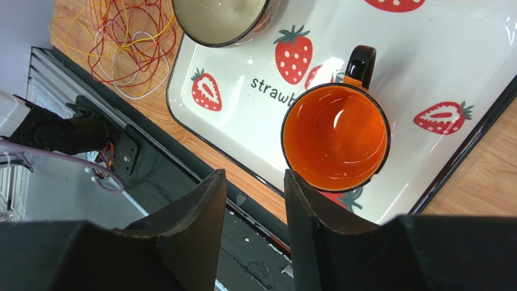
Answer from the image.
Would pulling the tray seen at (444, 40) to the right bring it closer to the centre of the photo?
no
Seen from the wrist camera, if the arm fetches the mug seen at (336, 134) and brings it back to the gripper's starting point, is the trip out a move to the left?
no
